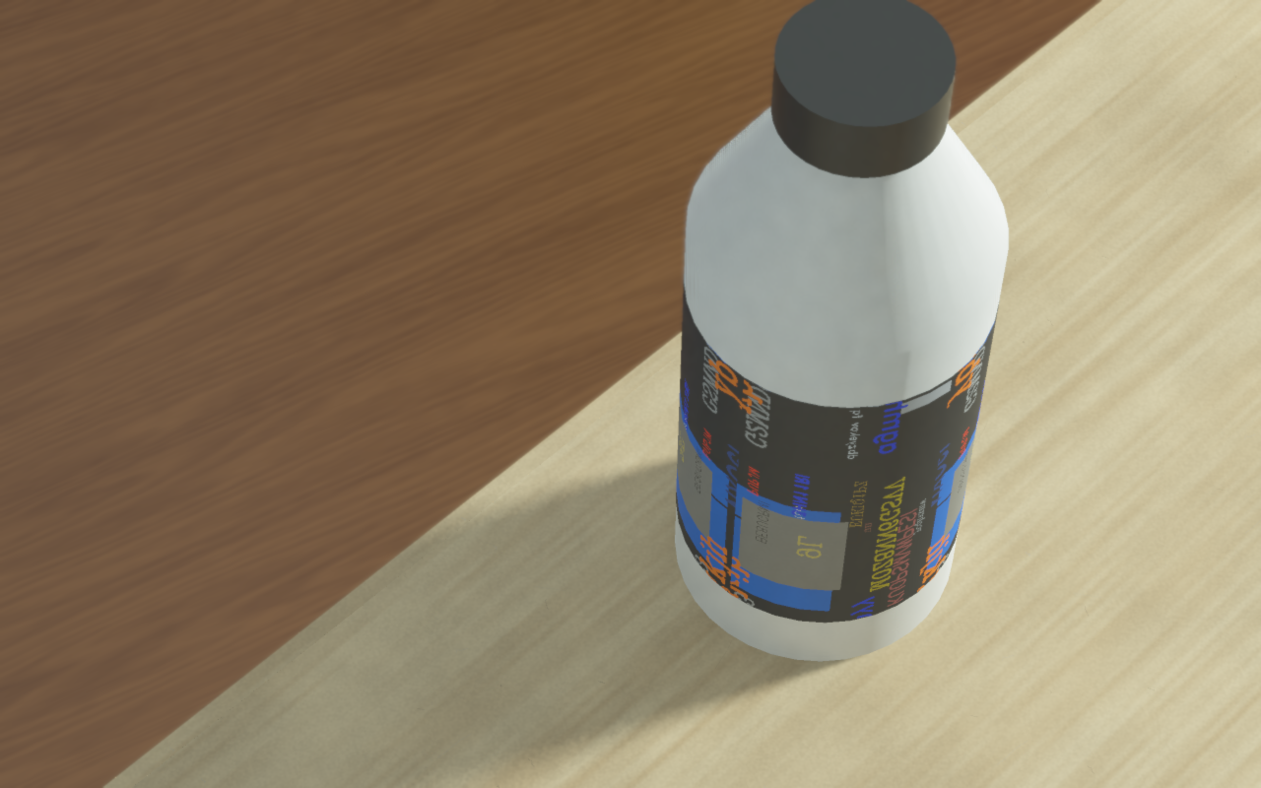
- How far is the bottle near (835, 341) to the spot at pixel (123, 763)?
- roughly 153.4 cm
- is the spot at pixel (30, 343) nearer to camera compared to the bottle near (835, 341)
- no
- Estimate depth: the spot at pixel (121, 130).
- roughly 229.2 cm
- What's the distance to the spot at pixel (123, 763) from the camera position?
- roughly 196.8 cm
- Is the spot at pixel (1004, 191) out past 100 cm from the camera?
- no
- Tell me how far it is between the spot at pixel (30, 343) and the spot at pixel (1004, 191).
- roughly 160.3 cm
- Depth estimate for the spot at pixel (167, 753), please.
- roughly 57.4 cm
